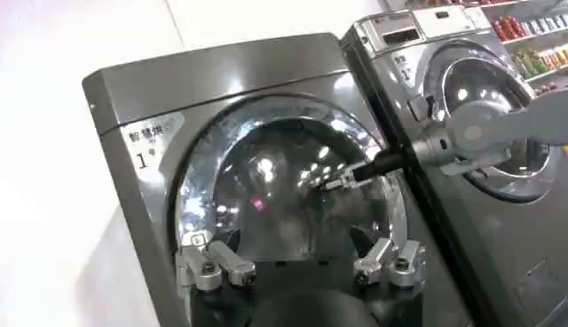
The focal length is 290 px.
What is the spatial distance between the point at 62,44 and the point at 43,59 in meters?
0.110

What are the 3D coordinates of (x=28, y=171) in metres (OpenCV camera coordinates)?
(-1.022, 0.015, 1.161)

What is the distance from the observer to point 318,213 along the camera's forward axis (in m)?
0.692

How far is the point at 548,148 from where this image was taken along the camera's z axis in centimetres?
94.2

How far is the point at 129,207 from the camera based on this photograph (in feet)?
1.867

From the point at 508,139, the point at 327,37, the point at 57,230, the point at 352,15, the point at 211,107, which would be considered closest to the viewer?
the point at 508,139

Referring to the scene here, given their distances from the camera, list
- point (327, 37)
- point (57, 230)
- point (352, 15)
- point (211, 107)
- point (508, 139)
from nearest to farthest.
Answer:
point (508, 139) → point (211, 107) → point (327, 37) → point (57, 230) → point (352, 15)

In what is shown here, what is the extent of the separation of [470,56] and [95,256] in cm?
159.7

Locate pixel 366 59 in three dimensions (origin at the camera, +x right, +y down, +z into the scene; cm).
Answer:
(24.8, -33.0, 89.2)

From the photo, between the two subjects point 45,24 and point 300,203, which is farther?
point 45,24

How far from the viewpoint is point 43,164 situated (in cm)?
118.6

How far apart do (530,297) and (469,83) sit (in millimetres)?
689

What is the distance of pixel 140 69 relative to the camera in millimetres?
619

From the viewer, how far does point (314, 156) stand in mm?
725

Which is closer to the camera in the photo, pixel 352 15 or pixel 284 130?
pixel 284 130

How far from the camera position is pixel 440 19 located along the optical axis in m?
1.019

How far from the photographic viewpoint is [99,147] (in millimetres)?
1287

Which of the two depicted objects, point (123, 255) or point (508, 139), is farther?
point (123, 255)

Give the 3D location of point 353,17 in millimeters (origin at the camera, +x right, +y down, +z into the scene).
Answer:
(525, -1143, 2225)

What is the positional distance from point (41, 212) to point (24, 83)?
22.91 inches

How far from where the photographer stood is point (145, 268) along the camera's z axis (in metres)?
0.557

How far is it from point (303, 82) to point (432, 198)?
0.486m

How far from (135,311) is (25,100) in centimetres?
99.6
